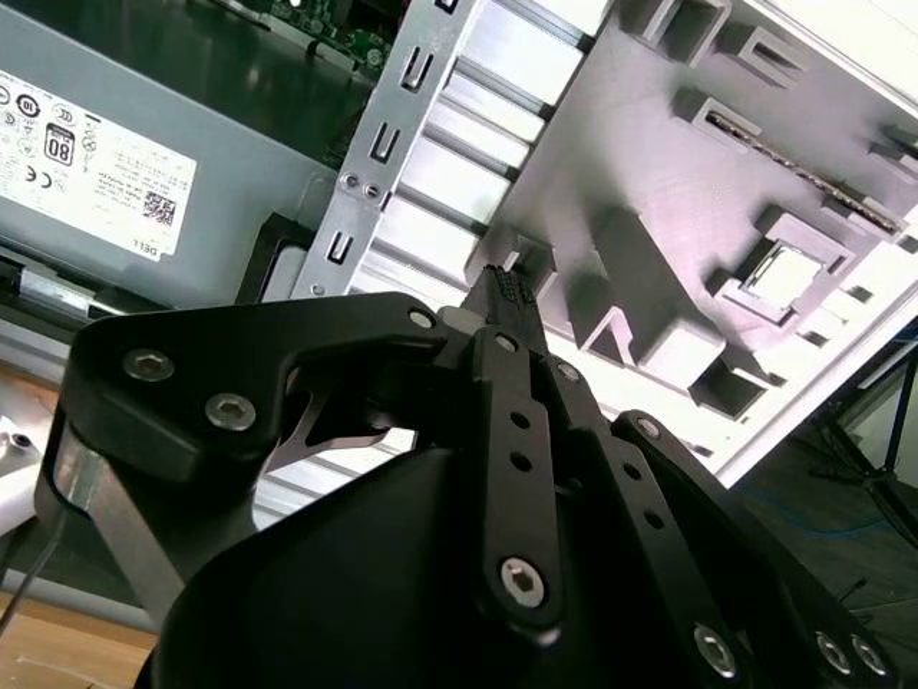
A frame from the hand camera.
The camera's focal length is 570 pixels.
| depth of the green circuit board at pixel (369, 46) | 29.1 centimetres. |
